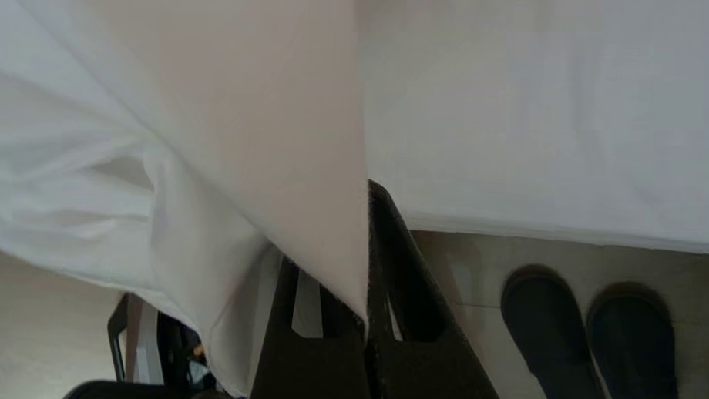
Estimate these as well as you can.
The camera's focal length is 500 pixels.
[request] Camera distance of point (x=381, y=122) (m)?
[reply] 0.312 m.
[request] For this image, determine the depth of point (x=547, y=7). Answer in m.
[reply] 0.276 m.
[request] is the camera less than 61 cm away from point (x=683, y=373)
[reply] Nope.
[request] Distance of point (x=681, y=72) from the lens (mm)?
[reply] 267 mm.
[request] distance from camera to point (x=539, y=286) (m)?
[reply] 0.873 m.
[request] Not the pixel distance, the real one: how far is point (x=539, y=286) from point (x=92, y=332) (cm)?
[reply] 103.4 cm.
